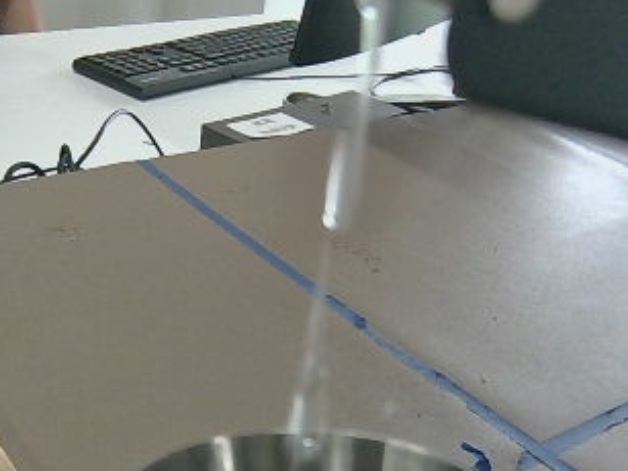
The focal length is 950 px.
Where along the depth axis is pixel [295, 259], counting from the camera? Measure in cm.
62.9 cm
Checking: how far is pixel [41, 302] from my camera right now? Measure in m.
0.537 m
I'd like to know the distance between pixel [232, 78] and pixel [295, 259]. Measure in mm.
715 mm
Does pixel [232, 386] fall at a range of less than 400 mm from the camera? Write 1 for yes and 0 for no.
0
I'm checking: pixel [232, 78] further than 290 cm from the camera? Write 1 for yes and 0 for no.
0
